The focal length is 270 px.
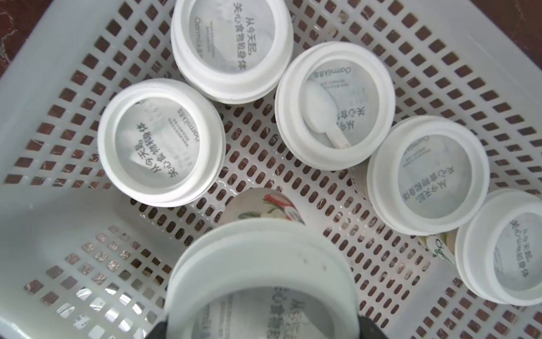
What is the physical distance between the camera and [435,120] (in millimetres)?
162

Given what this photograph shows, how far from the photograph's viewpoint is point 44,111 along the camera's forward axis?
134 mm

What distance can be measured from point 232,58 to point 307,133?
6.1 centimetres

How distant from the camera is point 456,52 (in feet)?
0.500

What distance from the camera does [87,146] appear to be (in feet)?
0.559

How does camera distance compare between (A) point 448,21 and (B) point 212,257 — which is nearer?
(B) point 212,257

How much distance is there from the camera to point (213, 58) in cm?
15.7

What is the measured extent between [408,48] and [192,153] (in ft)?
0.481

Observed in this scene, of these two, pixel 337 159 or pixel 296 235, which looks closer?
pixel 296 235

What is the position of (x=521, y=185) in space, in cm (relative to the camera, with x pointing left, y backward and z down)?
(-18.1, -19.5, 1.1)

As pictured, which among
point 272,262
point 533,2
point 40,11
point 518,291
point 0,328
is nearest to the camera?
point 272,262

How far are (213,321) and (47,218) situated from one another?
149 millimetres

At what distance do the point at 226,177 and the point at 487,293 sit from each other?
8.04 inches

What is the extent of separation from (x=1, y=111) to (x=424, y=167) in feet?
0.758

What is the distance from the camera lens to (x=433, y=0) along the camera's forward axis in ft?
0.468

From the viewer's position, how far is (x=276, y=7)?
151 millimetres

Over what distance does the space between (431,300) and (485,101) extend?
0.170 metres

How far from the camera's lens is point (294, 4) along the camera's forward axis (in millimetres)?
192

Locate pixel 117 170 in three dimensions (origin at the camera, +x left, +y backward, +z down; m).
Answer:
(0.088, -0.151, 0.001)

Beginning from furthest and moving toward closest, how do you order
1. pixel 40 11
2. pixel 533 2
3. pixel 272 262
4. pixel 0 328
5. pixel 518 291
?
pixel 533 2 > pixel 40 11 > pixel 518 291 > pixel 0 328 > pixel 272 262

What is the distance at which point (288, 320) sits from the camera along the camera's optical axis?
91 millimetres

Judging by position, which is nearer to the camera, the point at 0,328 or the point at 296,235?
the point at 296,235

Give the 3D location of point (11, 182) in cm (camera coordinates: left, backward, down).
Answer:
(13.9, -14.0, 0.6)
